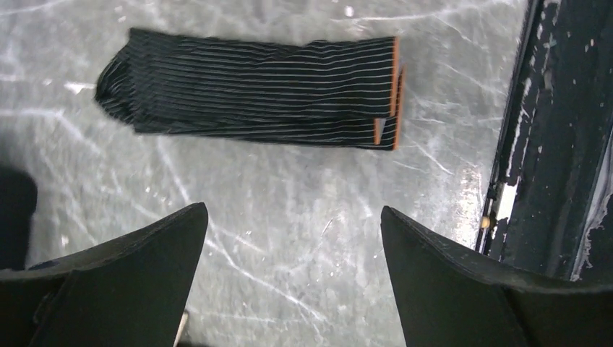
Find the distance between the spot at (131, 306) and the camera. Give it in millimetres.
85
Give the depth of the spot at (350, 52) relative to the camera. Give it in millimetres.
237
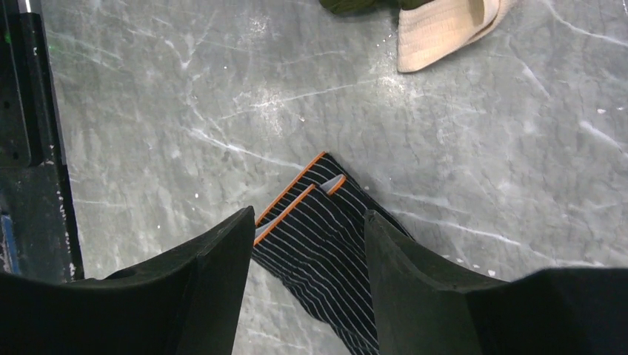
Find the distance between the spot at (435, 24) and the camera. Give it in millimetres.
170
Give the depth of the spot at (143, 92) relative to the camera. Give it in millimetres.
236
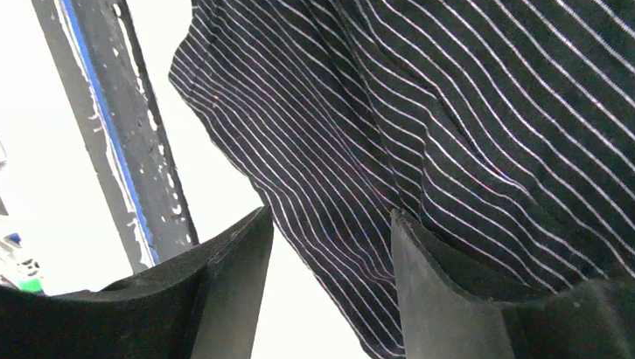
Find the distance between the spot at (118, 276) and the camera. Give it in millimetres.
389
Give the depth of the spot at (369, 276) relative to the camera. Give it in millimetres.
157
